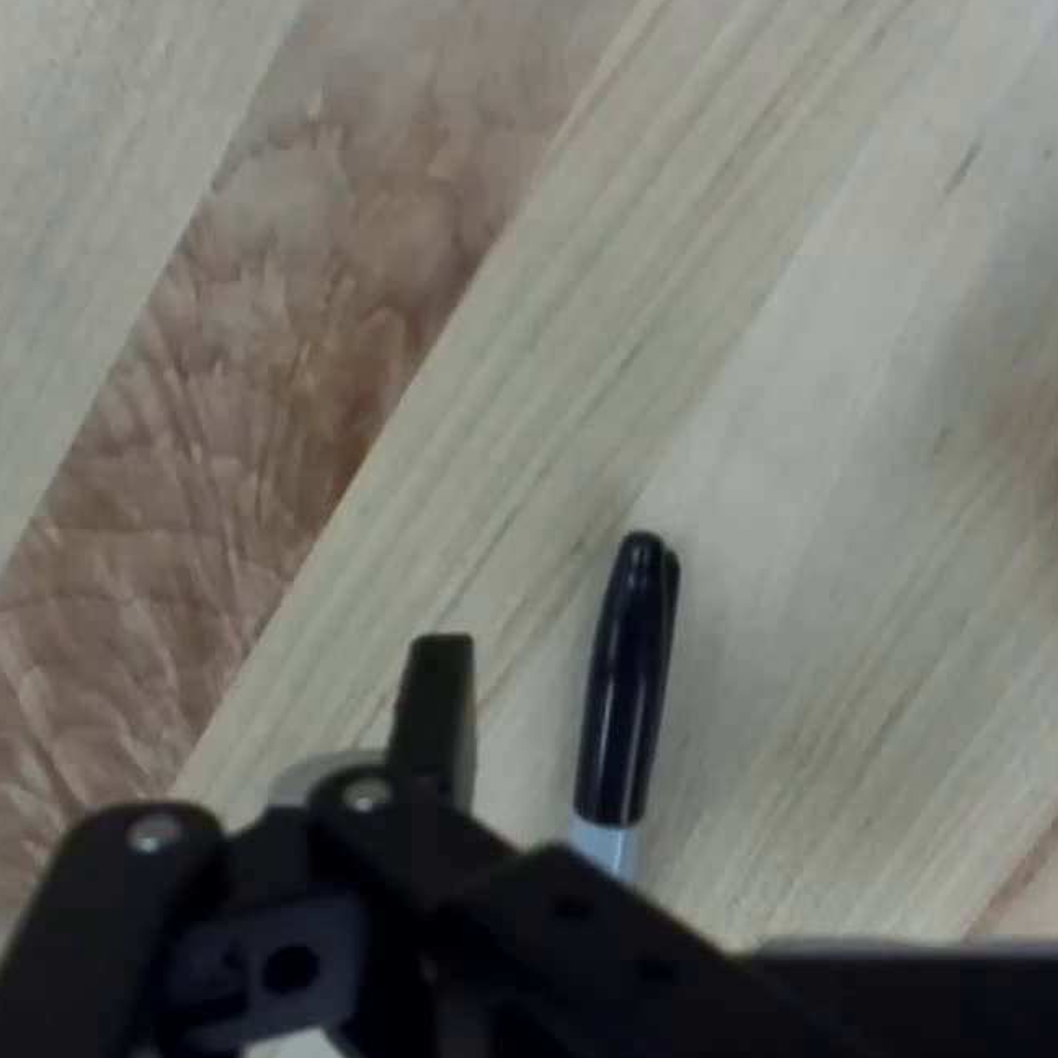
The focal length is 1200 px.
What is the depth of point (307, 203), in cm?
19.2
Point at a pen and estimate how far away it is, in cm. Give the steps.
Position in the image: (629, 647)
Endpoints: (585, 698), (662, 709)
Apparent size = sqrt((662 - 585)^2 + (709 - 698)^2) = 78 px
True size ≈ 1.4 cm
Distance = focal length * true size / apparent size = 1200 * 1.4 / 78 = 21.5 cm
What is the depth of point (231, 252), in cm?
19.3
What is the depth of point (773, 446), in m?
0.205
